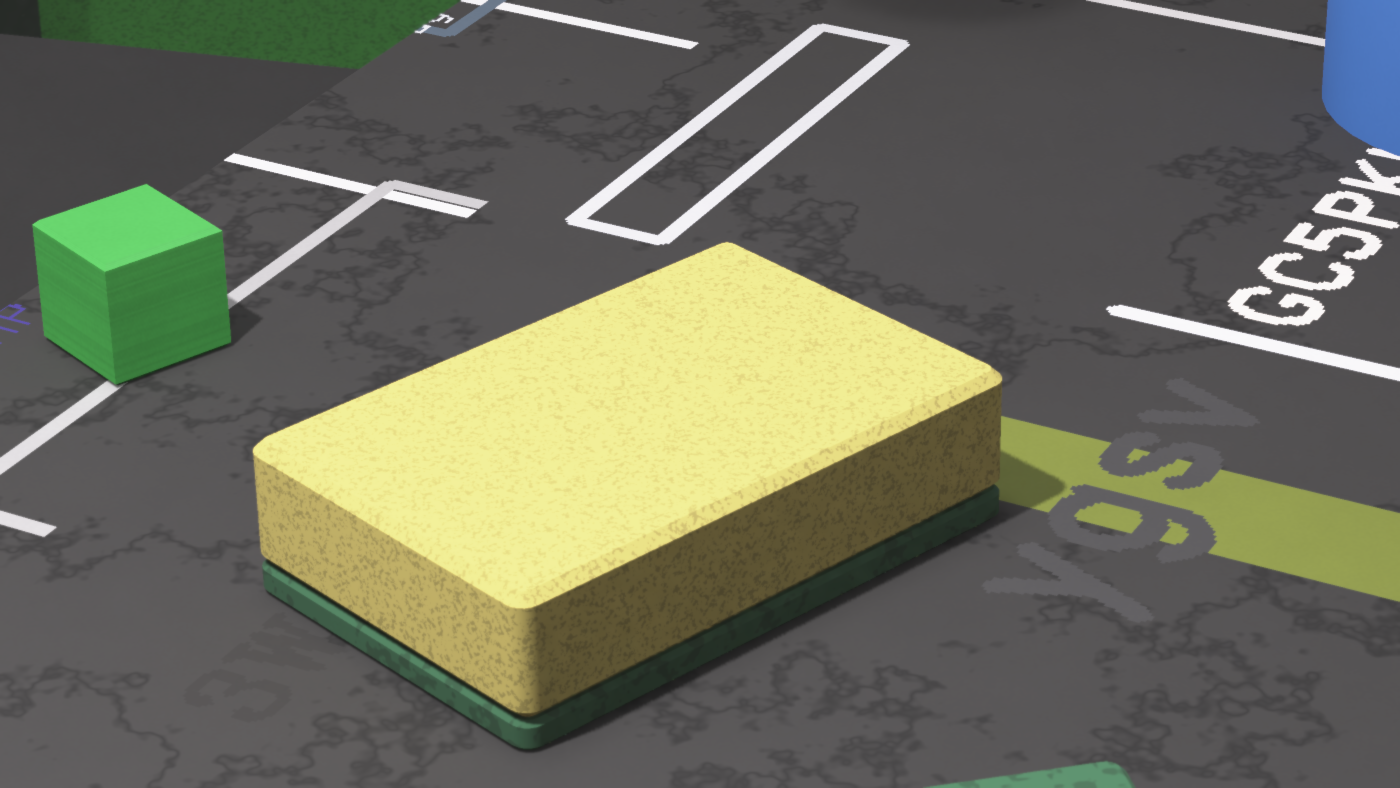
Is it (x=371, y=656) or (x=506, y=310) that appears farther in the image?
(x=506, y=310)

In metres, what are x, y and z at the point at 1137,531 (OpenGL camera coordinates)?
(0.079, -0.025, -0.721)

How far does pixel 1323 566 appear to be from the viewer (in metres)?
0.710

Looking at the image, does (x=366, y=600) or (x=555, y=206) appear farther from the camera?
(x=555, y=206)

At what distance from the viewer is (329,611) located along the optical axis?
692 millimetres

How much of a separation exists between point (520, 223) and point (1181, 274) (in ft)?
0.453

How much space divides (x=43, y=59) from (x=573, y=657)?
0.314m

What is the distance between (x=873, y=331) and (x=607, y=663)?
0.311 feet

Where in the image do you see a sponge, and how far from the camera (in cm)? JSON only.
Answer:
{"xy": [626, 489], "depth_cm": 67.7}

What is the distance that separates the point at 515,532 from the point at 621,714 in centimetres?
3.6

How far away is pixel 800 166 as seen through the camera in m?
0.857

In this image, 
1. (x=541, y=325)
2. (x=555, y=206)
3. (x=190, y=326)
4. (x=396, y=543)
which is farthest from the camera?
(x=555, y=206)

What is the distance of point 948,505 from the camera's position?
71.4cm

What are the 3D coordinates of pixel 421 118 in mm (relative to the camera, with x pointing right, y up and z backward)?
(-62, 61, -882)

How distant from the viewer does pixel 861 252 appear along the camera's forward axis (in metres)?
0.821

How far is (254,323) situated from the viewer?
797 mm

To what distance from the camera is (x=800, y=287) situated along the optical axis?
741 millimetres

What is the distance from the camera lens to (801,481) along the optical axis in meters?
0.683
